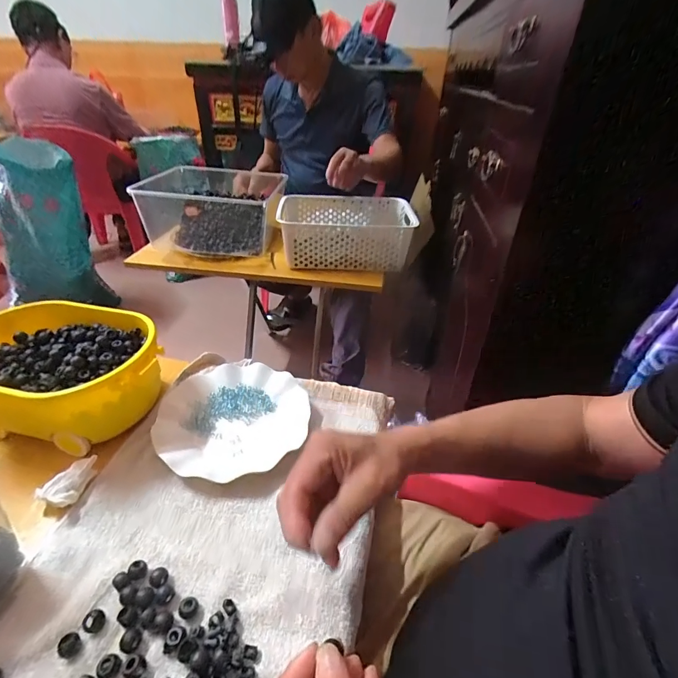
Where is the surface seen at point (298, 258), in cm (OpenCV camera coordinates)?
(-9.0, -17.8, 83.3)

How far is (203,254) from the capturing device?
87.5 centimetres

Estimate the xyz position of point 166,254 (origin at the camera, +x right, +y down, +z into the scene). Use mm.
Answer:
(-403, -199, 888)

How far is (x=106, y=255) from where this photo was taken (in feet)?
7.543

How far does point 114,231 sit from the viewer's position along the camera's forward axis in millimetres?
2193

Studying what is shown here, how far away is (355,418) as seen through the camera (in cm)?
52.2

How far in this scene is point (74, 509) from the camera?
1.277 ft

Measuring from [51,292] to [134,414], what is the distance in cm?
134.0

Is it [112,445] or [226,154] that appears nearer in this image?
[112,445]

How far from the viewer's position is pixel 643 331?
50.6 cm

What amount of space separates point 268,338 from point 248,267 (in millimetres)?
633

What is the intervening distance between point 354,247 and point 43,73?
5.077 feet

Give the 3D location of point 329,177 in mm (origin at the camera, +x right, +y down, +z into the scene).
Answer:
(-25, -416, 980)

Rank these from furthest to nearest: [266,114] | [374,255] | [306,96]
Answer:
[266,114] → [306,96] → [374,255]

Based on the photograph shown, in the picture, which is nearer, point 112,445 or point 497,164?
point 112,445

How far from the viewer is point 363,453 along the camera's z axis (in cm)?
30.3

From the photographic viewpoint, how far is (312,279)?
855 mm

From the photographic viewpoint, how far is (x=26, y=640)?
0.976ft

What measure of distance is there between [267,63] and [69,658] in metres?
1.223

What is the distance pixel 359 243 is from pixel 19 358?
621 mm

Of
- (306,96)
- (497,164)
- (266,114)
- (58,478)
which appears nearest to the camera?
(58,478)

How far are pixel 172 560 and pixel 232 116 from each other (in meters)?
1.738

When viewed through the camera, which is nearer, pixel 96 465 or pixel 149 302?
pixel 96 465
